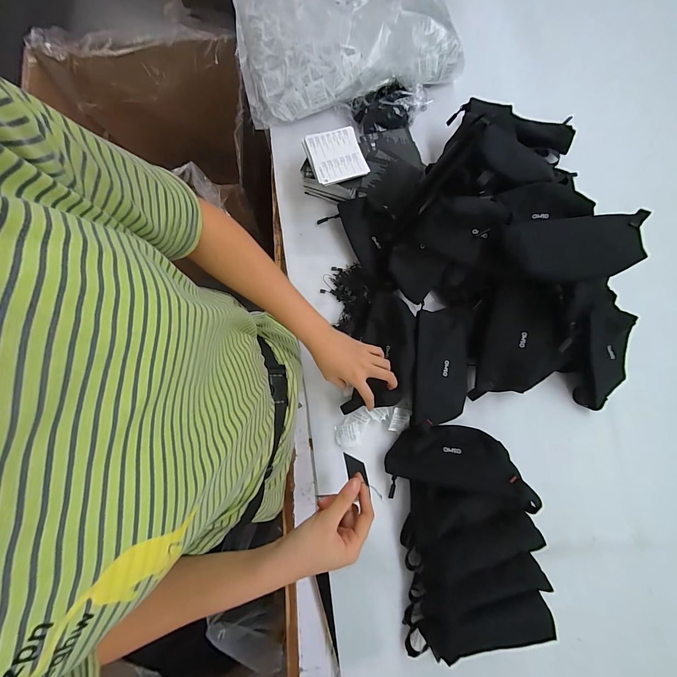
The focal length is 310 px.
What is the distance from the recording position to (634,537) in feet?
1.727

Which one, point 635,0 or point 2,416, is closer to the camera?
point 2,416

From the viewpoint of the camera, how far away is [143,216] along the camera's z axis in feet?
0.804

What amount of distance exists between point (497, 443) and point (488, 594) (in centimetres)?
20.3

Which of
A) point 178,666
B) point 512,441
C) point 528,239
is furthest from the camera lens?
point 178,666

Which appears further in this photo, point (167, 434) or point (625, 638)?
point (625, 638)

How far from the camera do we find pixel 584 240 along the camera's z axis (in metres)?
0.451

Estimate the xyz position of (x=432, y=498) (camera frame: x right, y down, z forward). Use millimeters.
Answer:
(145, 247, 471)

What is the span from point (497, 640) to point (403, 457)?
25.5 centimetres

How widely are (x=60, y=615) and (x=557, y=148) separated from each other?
91.7cm

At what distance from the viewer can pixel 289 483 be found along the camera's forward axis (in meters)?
0.519

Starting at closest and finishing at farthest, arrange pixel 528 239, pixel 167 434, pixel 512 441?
pixel 167 434
pixel 528 239
pixel 512 441

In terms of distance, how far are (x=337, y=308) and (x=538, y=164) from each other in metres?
0.434

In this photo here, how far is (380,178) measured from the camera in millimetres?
596

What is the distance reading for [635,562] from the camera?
518 millimetres

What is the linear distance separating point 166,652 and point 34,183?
0.971 meters

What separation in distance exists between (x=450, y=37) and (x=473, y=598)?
1005mm

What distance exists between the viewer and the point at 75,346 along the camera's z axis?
163mm

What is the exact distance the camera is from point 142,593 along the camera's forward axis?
0.623 feet

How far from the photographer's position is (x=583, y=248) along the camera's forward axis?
1.473 feet

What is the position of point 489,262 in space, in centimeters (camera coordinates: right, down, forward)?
(25.5, -12.8, 51.5)

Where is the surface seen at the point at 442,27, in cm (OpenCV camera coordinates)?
(21.3, -63.5, 62.3)
